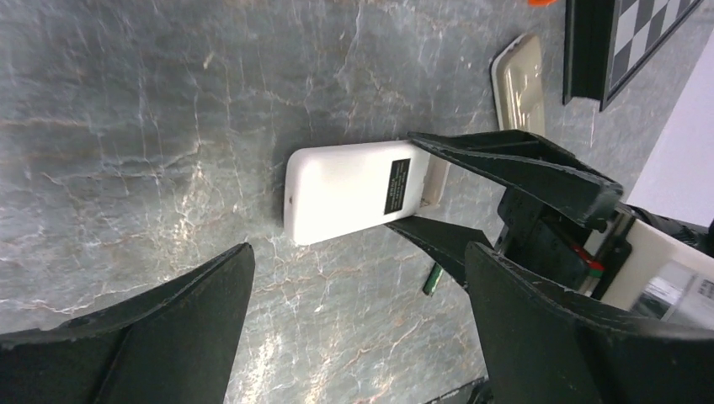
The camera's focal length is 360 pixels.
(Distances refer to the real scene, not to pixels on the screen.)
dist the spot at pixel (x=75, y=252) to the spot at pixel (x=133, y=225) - 2 cm
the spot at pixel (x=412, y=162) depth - 23 cm
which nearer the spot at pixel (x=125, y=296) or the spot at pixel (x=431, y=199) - the spot at pixel (x=125, y=296)
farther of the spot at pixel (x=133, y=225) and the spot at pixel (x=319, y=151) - the spot at pixel (x=319, y=151)
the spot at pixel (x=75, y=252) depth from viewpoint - 15 cm
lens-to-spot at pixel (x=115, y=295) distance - 17 cm
